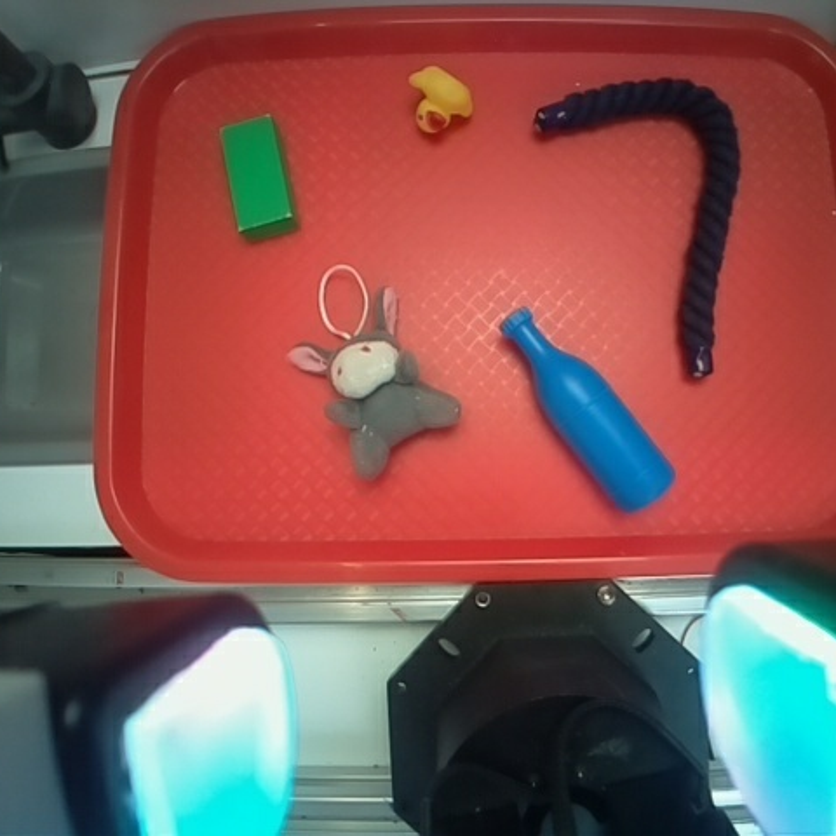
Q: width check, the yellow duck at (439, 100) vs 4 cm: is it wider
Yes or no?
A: No
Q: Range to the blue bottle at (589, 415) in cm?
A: 28.0 cm
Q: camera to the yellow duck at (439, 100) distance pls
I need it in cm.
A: 29.8 cm
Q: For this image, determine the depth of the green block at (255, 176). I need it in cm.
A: 29.7 cm
